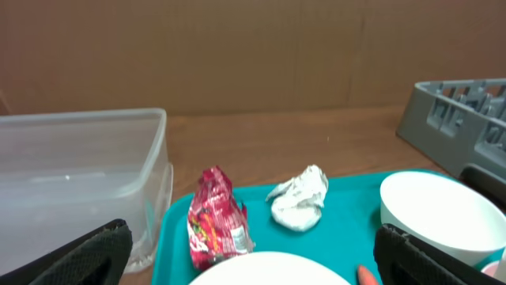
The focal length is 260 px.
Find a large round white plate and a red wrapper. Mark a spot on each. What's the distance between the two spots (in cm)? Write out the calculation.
Large round white plate: pixel (266, 267), depth ~ 24.4 cm
Red wrapper: pixel (218, 230), depth ~ 27.7 cm
Offset in the image plane ~ 5.5 cm
Depth offset = 27.7 - 24.4 = 3.3 cm
Straight-line distance = sqrt(offset in the image plane**2 + depth offset**2) = sqrt(5.5**2 + 3.3**2) = 6.4 cm
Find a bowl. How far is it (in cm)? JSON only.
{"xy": [435, 208], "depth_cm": 30.9}
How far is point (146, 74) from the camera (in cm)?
55.6
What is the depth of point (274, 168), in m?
0.425
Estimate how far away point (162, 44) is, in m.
0.531
